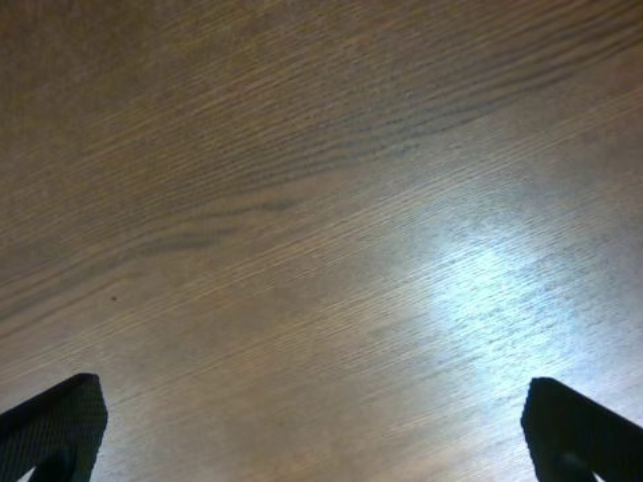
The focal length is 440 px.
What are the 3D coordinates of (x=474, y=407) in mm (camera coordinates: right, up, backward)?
(110, -120, -313)

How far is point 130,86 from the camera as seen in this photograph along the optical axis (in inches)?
8.37

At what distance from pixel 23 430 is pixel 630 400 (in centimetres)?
39.3

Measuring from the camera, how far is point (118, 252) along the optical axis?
0.794 feet

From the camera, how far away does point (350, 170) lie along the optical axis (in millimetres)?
241

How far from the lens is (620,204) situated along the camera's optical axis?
268 mm

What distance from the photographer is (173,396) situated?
280 mm

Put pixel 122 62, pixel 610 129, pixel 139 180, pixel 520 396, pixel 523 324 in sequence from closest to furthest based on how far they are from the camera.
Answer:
pixel 122 62, pixel 139 180, pixel 610 129, pixel 523 324, pixel 520 396

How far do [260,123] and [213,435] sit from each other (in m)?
0.21

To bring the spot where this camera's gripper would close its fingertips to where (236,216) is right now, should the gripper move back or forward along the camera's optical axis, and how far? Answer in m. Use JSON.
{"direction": "forward", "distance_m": 0.148}

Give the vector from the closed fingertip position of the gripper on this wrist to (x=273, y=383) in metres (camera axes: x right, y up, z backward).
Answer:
(-0.029, -0.059, -0.190)

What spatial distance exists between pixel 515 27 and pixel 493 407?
0.25 m

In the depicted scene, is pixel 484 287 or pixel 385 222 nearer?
pixel 385 222

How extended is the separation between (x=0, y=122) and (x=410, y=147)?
211mm

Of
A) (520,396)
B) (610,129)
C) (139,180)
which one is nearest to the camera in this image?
(139,180)

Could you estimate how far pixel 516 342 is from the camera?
0.30m

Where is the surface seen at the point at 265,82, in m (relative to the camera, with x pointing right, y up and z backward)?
(-0.028, 0.081, -0.219)

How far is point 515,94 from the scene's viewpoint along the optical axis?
237 mm

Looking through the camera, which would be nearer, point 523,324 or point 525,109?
point 525,109

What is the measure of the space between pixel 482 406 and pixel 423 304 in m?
0.10

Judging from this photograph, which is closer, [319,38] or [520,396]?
[319,38]

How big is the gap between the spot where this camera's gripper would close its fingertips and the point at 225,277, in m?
0.17

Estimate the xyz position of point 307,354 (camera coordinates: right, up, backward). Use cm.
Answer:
(-0.9, -7.3, -28.0)

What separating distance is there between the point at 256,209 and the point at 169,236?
0.05 m

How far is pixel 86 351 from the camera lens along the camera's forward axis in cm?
26.1

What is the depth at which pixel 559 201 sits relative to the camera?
262 millimetres

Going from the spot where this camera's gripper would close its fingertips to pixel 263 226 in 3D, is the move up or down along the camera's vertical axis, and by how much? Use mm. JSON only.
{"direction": "up", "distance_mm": 42}
